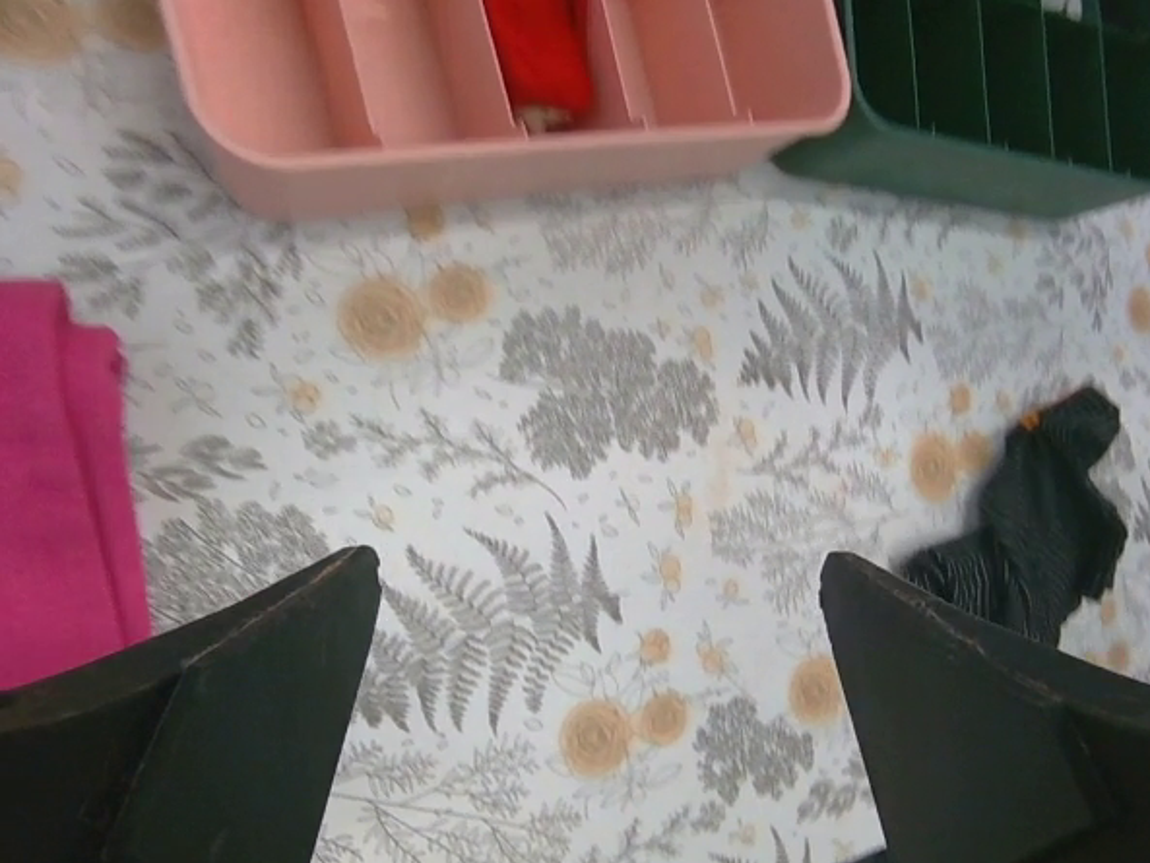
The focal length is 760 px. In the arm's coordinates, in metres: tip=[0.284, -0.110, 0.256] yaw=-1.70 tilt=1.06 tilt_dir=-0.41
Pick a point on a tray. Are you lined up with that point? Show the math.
Tray: at (338, 107)
Where the gripper would land, going straight down: (383, 563)
Offset right in the picture ≈ -0.036 m
Offset up in the picture ≈ 0.199 m
Picture right, in the arm's axes = (cos(yaw), sin(yaw)) = (cos(-1.70), sin(-1.70)) = (-0.129, -0.992)
Picture up, in the arm's axes = (-sin(yaw), cos(yaw)) = (0.992, -0.129)
Move = offset right × picture right + offset up × picture up = -0.036 × (-0.129, -0.992) + 0.199 × (0.992, -0.129) = (0.202, 0.010) m
Target = tip + move = (0.284, -0.110) + (0.202, 0.010) = (0.486, -0.100) m
Distance to move = √(0.202² + 0.010²) = 0.202 m
Lined up (within 0.02 m)? 0.202 ≥ 0.02, so no
